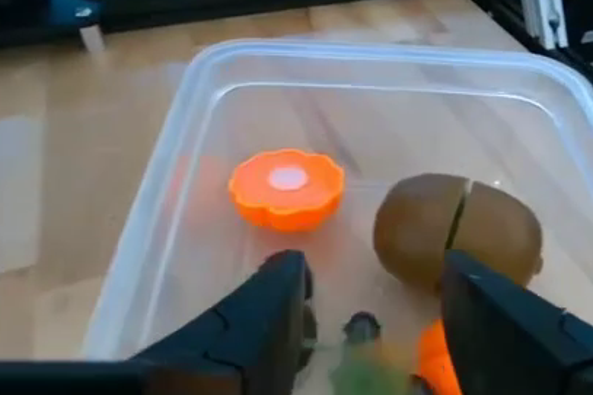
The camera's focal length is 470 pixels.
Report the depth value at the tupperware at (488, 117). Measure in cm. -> Around 28.8 cm
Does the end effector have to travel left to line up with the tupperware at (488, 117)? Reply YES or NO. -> NO
